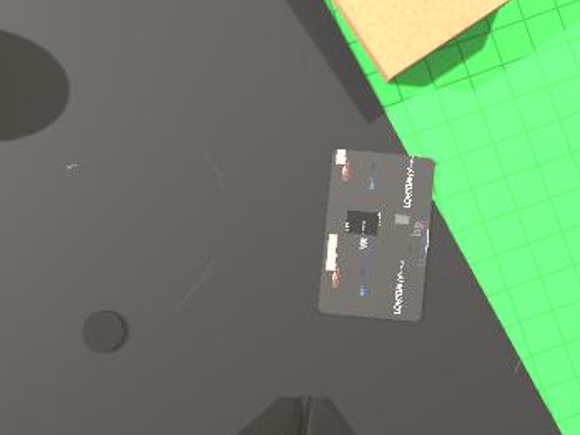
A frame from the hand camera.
the depth at the coin? In meters, please. A rough figure will do.
0.34 metres.
How far apart sideways are the gripper tips and the coin, and in what direction? In meters, please. A rough figure will do.
Left by 0.12 metres.
Left of the end effector or right of it, where's pixel column 215, row 337?
Left.
I'm aiming for the card: left or right from here?
Right.
